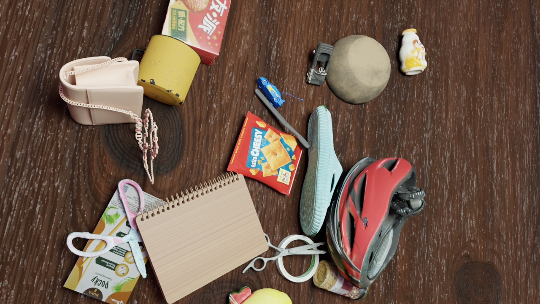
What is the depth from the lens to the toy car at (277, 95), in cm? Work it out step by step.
Opposite edges: (261, 76), (303, 100)
True size across the view ≈ 10.2 cm
Size in pixels = sqrt((303 - 261)^2 + (100 - 76)^2) = 48 px
Focal length ≈ 390 px
Distance from the camera = focal length * true size / size in pixels = 390 * 10.2 / 48 = 82.9 cm
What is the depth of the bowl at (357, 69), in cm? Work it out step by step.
Opposite edges: (357, 34), (357, 104)
True size across the view ≈ 16.0 cm
Size in pixels = 104 - 34 = 70 px
Distance from the camera = focal length * true size / size in pixels = 390 * 16.0 / 70 = 89.1 cm
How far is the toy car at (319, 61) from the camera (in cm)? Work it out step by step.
Opposite edges: (325, 43), (313, 84)
True size across the view ≈ 9.5 cm
Size in pixels = sqrt((325 - 313)^2 + (84 - 43)^2) = 43 px
Distance from the camera = focal length * true size / size in pixels = 390 * 9.5 / 43 = 86.2 cm
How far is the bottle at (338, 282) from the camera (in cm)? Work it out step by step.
Opposite edges: (316, 271), (367, 294)
True size across the view ≈ 11.7 cm
Size in pixels = sqrt((367 - 316)^2 + (294 - 271)^2) = 56 px
Distance from the camera = focal length * true size / size in pixels = 390 * 11.7 / 56 = 81.5 cm
